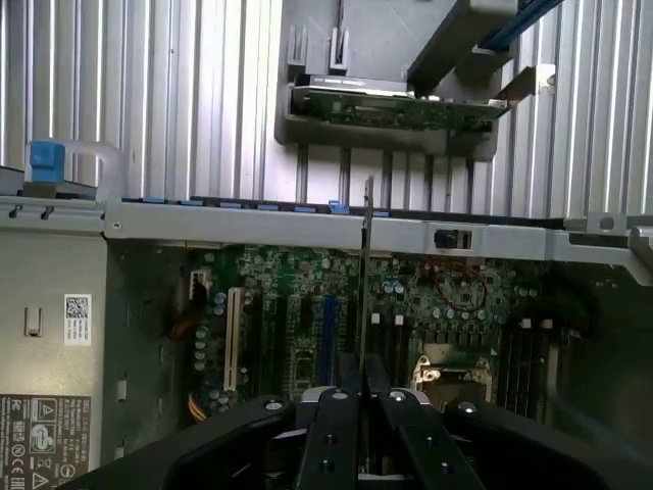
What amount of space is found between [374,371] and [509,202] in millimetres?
313

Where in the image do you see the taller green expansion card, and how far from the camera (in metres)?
(397, 107), 0.306 metres

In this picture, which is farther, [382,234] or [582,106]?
[582,106]

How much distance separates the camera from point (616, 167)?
394 mm

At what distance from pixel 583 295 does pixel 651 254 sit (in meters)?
0.118

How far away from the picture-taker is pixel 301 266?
0.353 meters

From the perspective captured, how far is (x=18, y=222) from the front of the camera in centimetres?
19.0

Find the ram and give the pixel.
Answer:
(365, 265)

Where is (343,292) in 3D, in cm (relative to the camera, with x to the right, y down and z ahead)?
(1.6, 3.8, 35.8)

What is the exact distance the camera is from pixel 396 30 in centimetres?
36.1

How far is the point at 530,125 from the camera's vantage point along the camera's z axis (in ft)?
1.260

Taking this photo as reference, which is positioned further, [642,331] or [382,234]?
[642,331]

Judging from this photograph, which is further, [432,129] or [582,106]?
[582,106]

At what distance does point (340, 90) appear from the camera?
0.949 feet

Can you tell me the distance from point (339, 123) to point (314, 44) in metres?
0.077

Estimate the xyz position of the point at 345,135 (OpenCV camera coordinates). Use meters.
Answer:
(0.018, -0.103, 0.360)

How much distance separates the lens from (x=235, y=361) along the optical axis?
34.0 centimetres

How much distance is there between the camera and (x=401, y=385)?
359 mm
